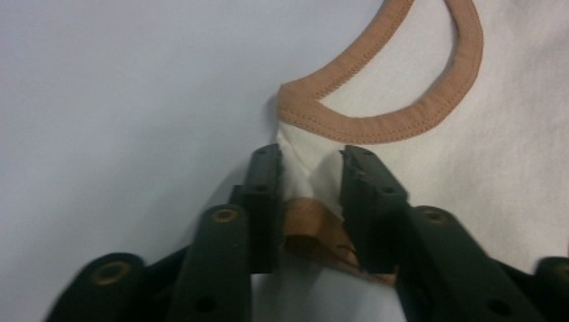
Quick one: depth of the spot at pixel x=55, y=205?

about 0.104 m

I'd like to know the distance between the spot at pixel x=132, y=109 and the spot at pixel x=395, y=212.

about 0.105 m

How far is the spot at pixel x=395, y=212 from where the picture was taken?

about 0.072 m

